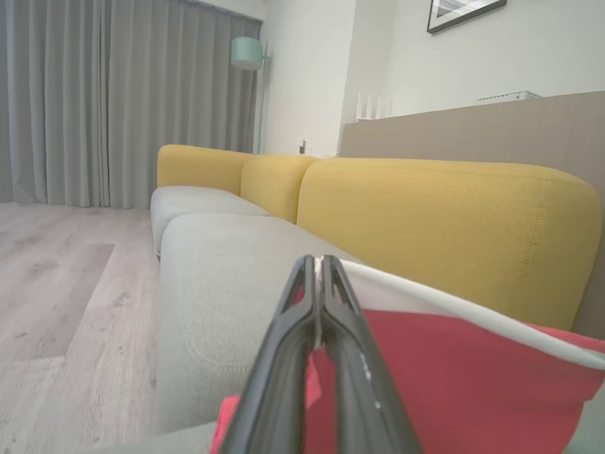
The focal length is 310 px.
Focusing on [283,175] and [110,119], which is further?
[110,119]

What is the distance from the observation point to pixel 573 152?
2.482 ft

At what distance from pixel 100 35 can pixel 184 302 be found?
3.376 meters

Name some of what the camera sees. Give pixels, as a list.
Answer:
- garment (467, 379)

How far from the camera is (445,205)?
0.749 meters

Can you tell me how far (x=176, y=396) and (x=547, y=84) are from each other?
4.818 ft

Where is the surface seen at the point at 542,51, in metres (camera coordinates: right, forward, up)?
(0.892, 1.094, 0.656)

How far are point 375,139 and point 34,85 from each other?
10.087 ft

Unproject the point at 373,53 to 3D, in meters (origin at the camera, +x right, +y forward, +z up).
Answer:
(0.415, 1.803, 1.010)

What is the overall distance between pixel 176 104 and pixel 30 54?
121.7 cm

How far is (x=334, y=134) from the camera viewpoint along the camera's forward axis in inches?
73.98

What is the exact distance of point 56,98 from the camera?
2.818 m

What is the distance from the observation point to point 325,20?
6.688ft

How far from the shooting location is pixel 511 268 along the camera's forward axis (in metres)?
0.602

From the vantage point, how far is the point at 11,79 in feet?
8.732

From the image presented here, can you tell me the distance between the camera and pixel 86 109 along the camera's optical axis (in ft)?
9.610

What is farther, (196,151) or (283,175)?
(196,151)

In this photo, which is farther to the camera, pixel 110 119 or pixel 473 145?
pixel 110 119
